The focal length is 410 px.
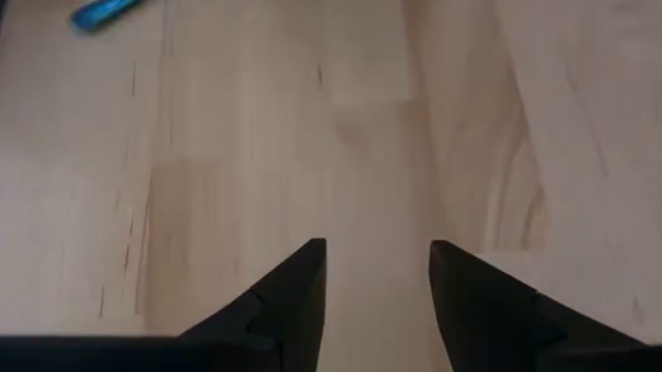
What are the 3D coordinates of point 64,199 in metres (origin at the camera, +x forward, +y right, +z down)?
(0.205, -0.130, 0.007)

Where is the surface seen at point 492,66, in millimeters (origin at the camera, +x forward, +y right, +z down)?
(200, 80, -59)

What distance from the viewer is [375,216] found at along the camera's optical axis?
0.185 metres

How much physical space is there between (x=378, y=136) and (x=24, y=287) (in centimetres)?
17.8

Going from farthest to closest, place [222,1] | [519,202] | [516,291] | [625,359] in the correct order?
[222,1] > [519,202] > [516,291] > [625,359]

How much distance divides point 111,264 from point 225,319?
0.504ft

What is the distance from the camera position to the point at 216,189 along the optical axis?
197mm

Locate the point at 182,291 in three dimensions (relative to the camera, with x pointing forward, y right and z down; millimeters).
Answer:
(184, -66, 47)

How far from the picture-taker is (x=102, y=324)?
184 millimetres

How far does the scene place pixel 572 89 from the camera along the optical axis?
19.2cm

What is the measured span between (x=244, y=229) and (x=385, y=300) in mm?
71

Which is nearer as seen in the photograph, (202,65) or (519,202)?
(519,202)

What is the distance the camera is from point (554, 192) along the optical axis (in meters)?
0.179

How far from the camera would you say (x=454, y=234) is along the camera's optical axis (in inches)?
7.02

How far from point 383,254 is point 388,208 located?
0.021 m

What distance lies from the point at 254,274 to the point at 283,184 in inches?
1.70

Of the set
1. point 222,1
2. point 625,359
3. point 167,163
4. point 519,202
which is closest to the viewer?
point 625,359

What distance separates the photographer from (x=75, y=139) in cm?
21.5

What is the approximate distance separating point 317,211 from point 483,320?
0.120 meters

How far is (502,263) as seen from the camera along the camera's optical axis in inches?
6.79

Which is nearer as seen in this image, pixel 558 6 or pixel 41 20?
pixel 558 6

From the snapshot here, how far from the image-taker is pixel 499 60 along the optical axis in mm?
201

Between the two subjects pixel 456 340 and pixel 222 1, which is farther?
pixel 222 1
